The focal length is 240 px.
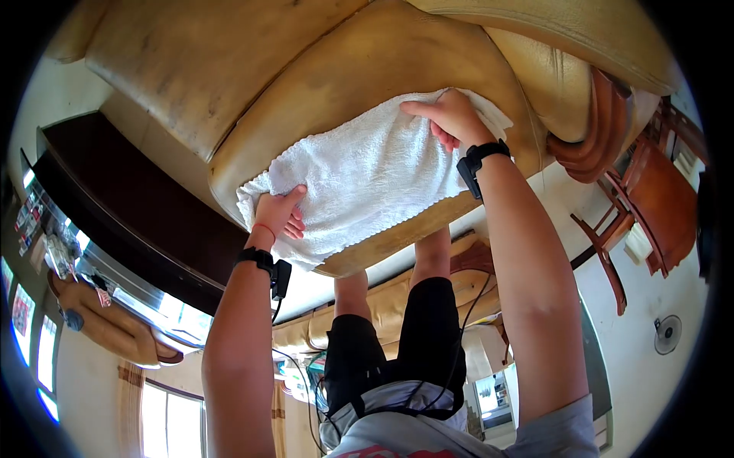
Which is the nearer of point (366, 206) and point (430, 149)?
point (430, 149)

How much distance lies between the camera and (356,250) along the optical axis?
0.575 meters

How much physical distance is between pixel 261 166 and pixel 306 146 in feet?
0.311

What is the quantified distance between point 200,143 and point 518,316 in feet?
2.080

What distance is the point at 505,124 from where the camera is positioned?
328 mm

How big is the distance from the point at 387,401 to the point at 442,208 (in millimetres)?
468

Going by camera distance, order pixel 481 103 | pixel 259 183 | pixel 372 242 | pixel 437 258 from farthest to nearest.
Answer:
pixel 437 258 > pixel 372 242 > pixel 259 183 > pixel 481 103

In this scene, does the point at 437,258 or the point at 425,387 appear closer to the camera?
the point at 425,387

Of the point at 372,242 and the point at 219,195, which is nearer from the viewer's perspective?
the point at 219,195

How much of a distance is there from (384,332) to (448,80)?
1347 mm

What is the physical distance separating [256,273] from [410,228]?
355mm

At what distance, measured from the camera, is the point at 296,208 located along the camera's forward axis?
1.442 ft

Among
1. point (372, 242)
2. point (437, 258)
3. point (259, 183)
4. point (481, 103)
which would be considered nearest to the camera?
point (481, 103)

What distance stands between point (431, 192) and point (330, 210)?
0.668ft

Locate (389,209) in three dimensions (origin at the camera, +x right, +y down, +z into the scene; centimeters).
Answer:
(6.4, -3.3, 47.7)

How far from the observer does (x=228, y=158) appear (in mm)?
394

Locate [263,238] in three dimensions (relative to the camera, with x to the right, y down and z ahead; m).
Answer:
(-0.161, 0.021, 0.376)

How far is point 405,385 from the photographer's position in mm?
453

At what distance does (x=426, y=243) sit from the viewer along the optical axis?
2.388 feet

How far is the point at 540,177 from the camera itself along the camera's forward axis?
102.8cm

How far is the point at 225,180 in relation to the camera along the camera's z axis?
1.344 feet

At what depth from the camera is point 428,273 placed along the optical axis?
64.8cm

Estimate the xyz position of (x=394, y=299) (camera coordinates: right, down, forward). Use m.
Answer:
(0.224, 0.456, 1.392)
